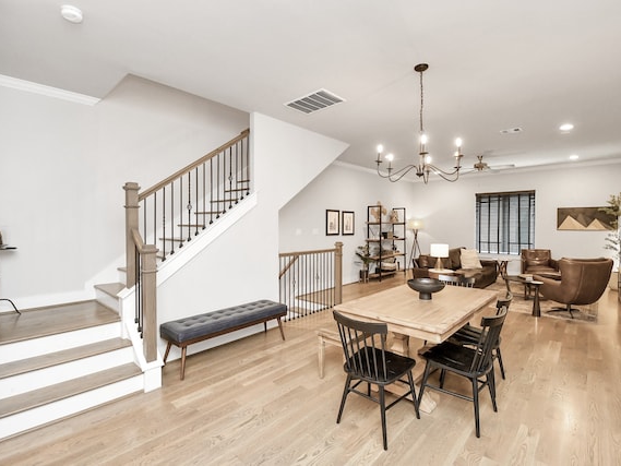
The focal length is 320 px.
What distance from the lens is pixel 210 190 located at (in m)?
5.40

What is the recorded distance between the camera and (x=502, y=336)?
431cm

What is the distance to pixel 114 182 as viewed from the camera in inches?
174

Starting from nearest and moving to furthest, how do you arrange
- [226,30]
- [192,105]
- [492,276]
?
1. [226,30]
2. [192,105]
3. [492,276]

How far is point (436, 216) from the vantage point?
33.8 feet

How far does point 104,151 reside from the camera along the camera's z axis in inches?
170

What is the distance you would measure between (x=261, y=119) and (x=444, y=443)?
4.22 m

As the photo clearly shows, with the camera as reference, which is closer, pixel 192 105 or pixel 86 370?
pixel 86 370

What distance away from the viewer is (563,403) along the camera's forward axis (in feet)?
8.66

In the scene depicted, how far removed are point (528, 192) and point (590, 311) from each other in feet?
13.6

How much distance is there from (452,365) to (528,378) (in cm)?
135

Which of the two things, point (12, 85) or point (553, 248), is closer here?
point (12, 85)

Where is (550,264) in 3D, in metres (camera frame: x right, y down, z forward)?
(5.87, 0.77, 7.66)

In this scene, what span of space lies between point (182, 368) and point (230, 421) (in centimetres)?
93

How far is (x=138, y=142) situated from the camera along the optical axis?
4.62m

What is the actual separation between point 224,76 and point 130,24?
40.2 inches

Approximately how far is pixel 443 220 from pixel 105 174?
903 cm

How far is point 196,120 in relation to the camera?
5179mm

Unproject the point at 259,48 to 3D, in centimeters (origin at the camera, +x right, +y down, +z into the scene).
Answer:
(-45, -164, 290)

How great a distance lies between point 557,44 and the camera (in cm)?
266

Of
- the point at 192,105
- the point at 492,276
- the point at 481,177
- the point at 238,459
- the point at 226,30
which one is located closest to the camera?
the point at 238,459

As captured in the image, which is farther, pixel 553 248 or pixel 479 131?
pixel 553 248

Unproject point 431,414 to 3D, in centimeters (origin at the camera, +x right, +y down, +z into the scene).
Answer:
(98, 146, 257)
